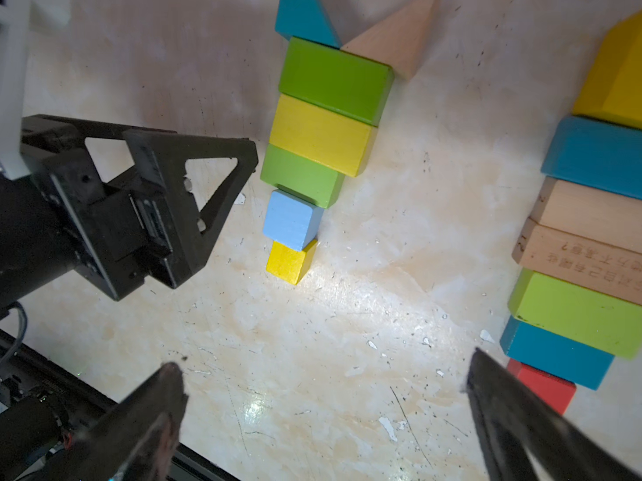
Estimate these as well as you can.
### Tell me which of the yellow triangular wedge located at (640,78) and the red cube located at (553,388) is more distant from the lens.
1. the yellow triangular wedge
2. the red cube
2. the red cube

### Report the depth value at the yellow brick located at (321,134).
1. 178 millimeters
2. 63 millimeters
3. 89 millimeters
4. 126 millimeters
1. 178 millimeters

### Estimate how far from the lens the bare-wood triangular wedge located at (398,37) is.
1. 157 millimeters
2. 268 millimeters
1. 157 millimeters

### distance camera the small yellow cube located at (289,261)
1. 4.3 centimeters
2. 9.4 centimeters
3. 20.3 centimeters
3. 20.3 centimeters

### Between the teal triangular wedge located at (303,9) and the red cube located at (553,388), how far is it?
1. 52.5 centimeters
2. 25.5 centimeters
2. 25.5 centimeters

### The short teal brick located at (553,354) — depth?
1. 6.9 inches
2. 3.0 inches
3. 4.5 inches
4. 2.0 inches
1. 6.9 inches

